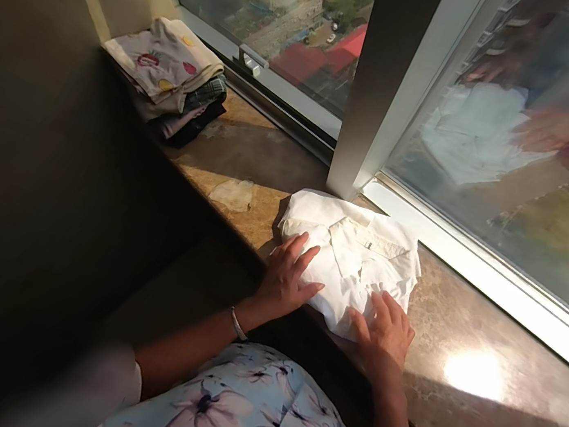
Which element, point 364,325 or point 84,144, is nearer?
point 364,325

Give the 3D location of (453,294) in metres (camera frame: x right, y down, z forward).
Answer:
(0.356, 0.170, 0.506)

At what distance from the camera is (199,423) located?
0.214m

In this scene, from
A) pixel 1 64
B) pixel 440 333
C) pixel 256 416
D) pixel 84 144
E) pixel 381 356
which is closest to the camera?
pixel 256 416

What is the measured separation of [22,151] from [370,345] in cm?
127.1

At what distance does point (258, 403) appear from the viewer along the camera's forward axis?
27.7 centimetres

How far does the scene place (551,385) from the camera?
1.460 ft

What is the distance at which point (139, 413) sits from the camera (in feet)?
0.705

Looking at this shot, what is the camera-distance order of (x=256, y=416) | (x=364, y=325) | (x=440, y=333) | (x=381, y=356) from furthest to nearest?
(x=440, y=333)
(x=364, y=325)
(x=381, y=356)
(x=256, y=416)

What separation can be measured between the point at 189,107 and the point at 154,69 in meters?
0.112

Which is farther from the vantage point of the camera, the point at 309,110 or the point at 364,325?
the point at 309,110

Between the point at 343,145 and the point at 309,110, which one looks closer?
the point at 343,145

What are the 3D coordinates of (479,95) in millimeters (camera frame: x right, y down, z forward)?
(506, -305, 626)

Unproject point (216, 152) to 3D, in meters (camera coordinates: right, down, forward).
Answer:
(-0.188, -0.168, 0.666)

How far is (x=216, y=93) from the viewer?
2.200ft

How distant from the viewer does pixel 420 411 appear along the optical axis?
1.416 feet

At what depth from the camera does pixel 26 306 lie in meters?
1.160

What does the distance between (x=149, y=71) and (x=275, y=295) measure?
61.2 cm

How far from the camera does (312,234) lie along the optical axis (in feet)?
1.677

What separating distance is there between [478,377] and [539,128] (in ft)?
1.892

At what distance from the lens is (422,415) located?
0.430m

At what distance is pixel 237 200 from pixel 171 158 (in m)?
0.233

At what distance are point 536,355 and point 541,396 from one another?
2.69 inches
